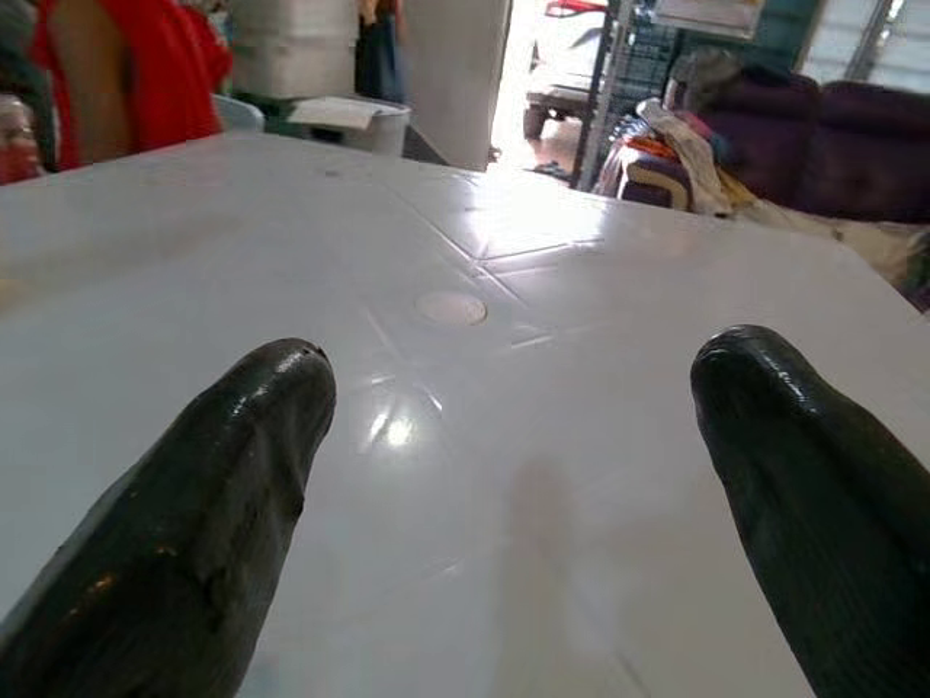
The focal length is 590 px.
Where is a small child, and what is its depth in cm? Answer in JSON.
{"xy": [137, 66], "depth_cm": 83.5}
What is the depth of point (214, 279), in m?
0.366
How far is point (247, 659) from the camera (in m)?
0.072
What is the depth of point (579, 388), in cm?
31.1
